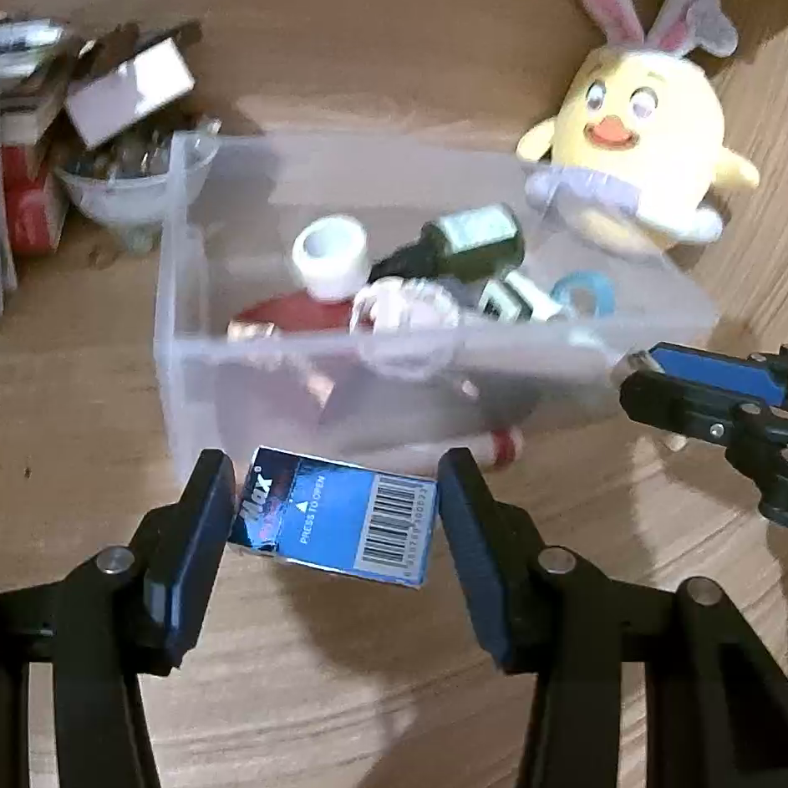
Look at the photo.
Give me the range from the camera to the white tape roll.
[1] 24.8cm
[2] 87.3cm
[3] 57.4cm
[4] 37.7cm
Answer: 1
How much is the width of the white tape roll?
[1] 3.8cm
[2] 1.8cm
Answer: 1
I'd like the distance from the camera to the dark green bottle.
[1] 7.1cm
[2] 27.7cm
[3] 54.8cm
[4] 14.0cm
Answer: 2
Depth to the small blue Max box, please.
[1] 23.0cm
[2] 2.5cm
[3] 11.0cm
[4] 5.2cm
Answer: 3
